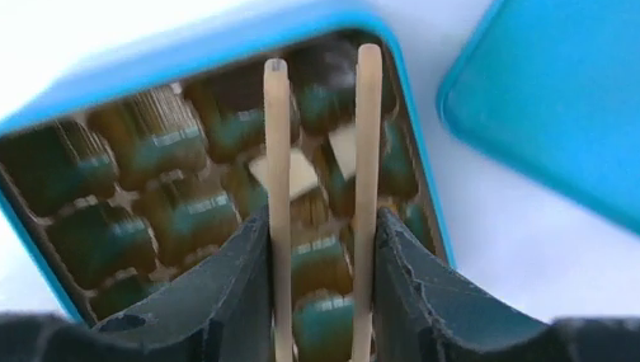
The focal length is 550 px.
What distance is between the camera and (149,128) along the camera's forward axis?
0.832 feet

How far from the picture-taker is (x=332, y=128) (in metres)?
0.25

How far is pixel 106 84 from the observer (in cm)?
22.5

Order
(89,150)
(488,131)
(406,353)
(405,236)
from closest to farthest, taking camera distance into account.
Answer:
1. (406,353)
2. (405,236)
3. (89,150)
4. (488,131)

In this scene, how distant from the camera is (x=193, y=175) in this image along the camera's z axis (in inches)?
10.51

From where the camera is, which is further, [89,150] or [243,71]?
[89,150]

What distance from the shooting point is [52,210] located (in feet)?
0.84

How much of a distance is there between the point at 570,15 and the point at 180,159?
201 millimetres

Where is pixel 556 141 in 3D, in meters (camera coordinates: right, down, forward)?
(0.128, -0.021, 0.292)

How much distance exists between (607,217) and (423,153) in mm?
147

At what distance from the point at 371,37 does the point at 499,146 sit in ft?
0.38

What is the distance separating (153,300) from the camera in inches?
3.45

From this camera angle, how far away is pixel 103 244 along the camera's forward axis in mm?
277

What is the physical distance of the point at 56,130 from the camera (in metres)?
0.28

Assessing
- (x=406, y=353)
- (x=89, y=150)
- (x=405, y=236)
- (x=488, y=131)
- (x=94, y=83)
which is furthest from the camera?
(x=488, y=131)

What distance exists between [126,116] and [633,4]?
248mm

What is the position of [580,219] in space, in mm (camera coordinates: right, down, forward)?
(152, 22, 317)

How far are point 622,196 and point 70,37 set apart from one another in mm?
305

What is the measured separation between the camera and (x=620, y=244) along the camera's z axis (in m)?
0.33

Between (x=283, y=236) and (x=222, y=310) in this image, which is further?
(x=283, y=236)

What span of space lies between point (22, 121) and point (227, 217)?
0.11 metres

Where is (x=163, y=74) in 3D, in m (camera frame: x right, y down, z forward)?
(-0.061, -0.042, 0.213)
